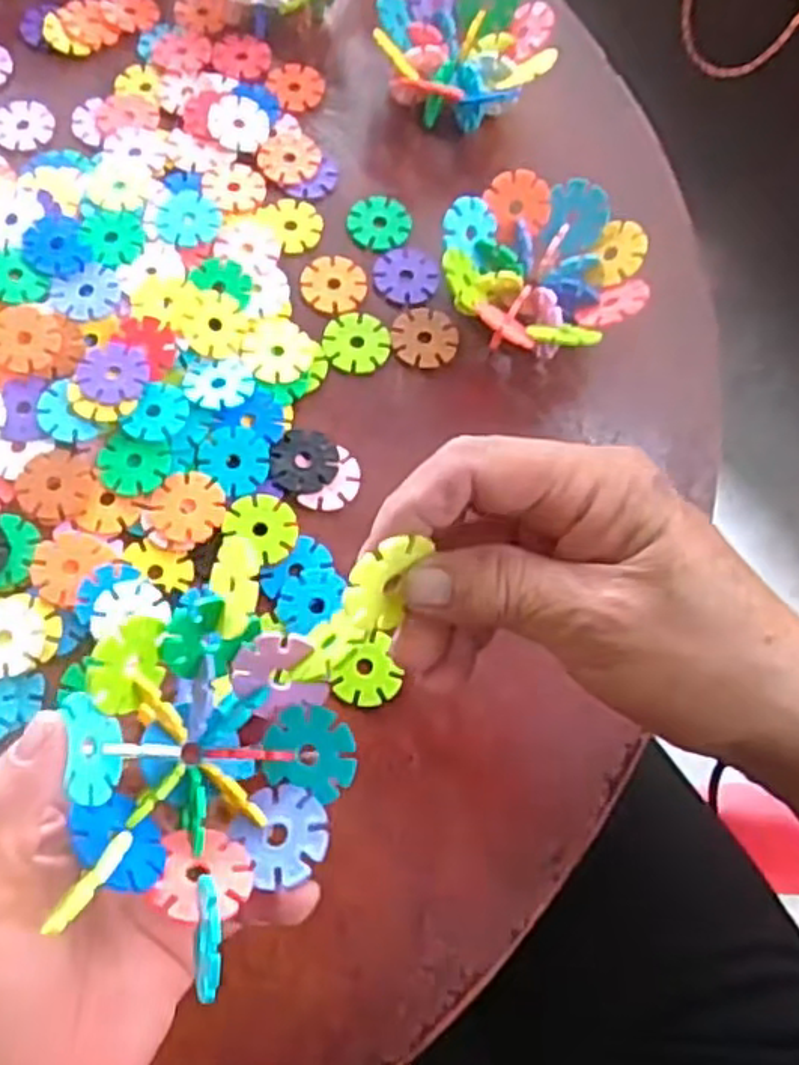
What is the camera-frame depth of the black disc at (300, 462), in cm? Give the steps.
Edge pixels: (269, 461), (339, 461)
Real span across the view ≈ 3.1 cm
Span in pixels = 339 - 269 = 70 px
Focal length ≈ 860 px
Depth = focal length * real span / span in pixels = 860 * 3.1 / 70 = 38.1 cm
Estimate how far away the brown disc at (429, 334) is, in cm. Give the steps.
Edge pixels: (391, 338), (459, 338)
Real span across the view ≈ 3.3 cm
Span in pixels = 459 - 391 = 68 px
Depth = focal length * real span / span in pixels = 860 * 3.3 / 68 = 41.7 cm
